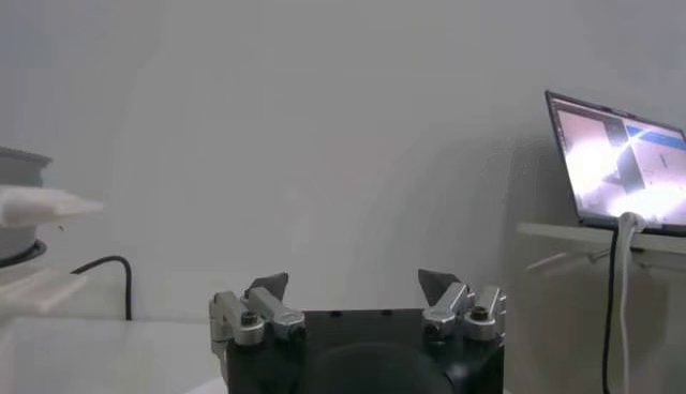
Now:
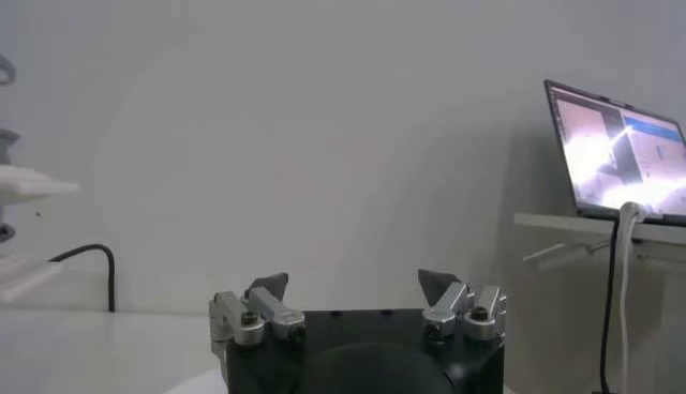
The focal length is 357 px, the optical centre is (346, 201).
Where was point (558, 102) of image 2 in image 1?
[559, 113]
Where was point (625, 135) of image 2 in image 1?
[629, 145]
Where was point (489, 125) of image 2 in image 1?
[492, 136]
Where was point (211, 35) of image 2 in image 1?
[222, 55]
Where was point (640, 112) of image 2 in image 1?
[643, 121]
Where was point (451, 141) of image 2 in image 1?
[455, 152]
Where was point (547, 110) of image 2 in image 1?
[548, 121]
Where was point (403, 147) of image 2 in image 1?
[407, 158]
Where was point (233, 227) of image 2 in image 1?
[243, 238]
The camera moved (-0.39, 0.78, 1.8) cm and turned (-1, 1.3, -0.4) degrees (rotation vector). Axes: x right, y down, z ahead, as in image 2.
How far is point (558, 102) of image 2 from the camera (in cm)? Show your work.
Same point in image 1: (559, 113)
Lens distortion: small
Without the rotation = (559, 113) rotated by (1, -1.3, 0.4) degrees = (550, 109)
Disparity in x = 550 − 558 = -8 px, too small to triangulate
Depth ≈ 60.7 cm
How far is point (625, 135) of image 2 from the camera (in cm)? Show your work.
Same point in image 1: (629, 145)
Lens distortion: small
Without the rotation = (629, 145) rotated by (1, -1.3, 0.4) degrees = (617, 142)
Disparity in x = 617 − 625 = -8 px, too small to triangulate
Depth ≈ 65.2 cm
